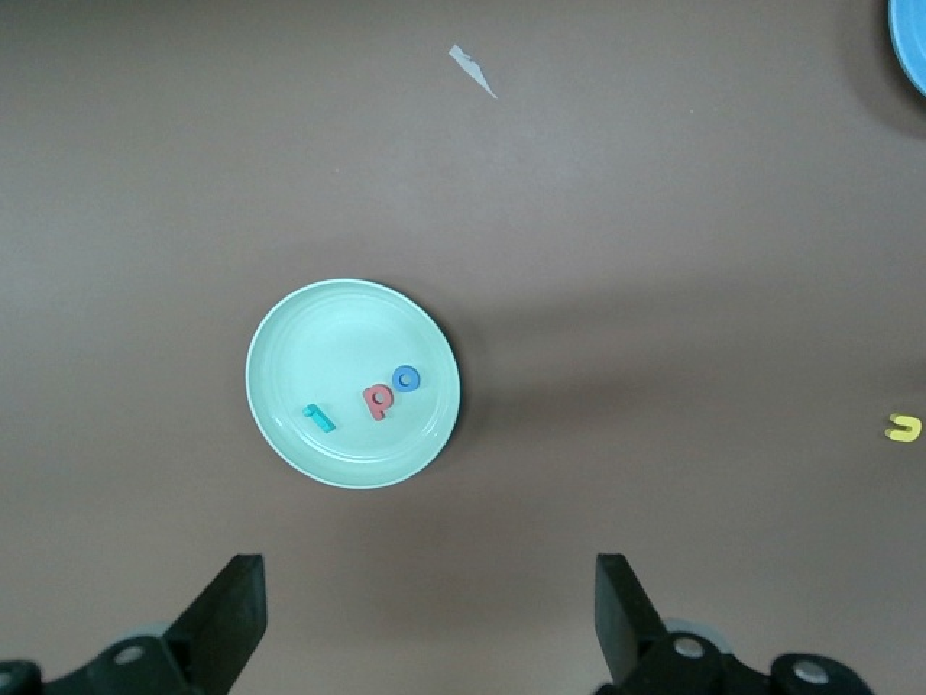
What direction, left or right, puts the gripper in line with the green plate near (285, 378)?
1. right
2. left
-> 2. left
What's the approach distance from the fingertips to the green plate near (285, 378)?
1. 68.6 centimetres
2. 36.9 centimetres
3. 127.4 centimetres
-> 2. 36.9 centimetres
